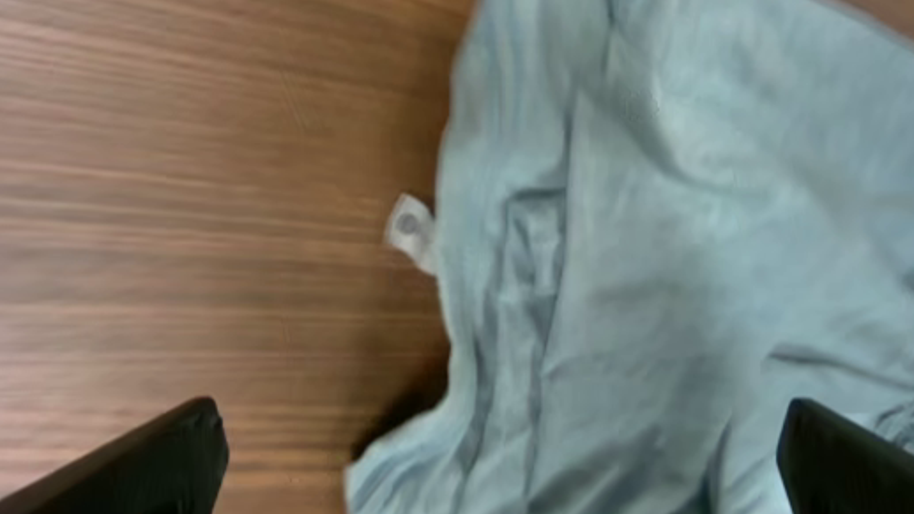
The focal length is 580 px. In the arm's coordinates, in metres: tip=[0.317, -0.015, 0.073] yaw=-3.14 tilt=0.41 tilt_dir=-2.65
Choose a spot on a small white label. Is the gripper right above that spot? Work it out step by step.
Small white label: pixel (409, 234)
Where the gripper would land: (401, 263)
Gap right in the image ~ 0.002 m
Gap up in the image ~ 0.010 m
Image right, in the arm's axes = (cos(yaw), sin(yaw)) = (cos(-3.14), sin(-3.14)) = (-1.000, -0.002)
Image up, in the arm's axes = (-sin(yaw), cos(yaw)) = (0.002, -1.000)
Move = gap right * image right + gap up * image up = 0.002 * (-1.000, -0.002) + 0.010 * (0.002, -1.000) = (-0.002, -0.010) m
Target = tip + move = (0.317, -0.015) + (-0.002, -0.010) = (0.315, -0.025) m
Length of the move = sqrt((-0.002)**2 + (-0.010)**2) = 0.010 m
Lined up (within 0.02 m)? 0.010 < 0.02, so yes
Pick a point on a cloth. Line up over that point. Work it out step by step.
Cloth: pixel (755, 212)
Where the gripper would land: (401, 263)
Gap right in the image ~ 0.137 m
Gap up in the image ~ 0.005 m
Image right, in the arm's axes = (cos(yaw), sin(yaw)) = (cos(-3.14), sin(-3.14)) = (-1.000, -0.002)
Image up, in the arm's axes = (-sin(yaw), cos(yaw)) = (0.002, -1.000)
Move = gap right * image right + gap up * image up = 0.137 * (-1.000, -0.002) + 0.005 * (0.002, -1.000) = (-0.137, -0.005) m
Target = tip + move = (0.317, -0.015) + (-0.137, -0.005) = (0.180, -0.020) m
Length of the move = sqrt((-0.137)**2 + (-0.005)**2) = 0.137 m
Lined up before moving (within 0.02 m)? 0.137 >= 0.02, so no
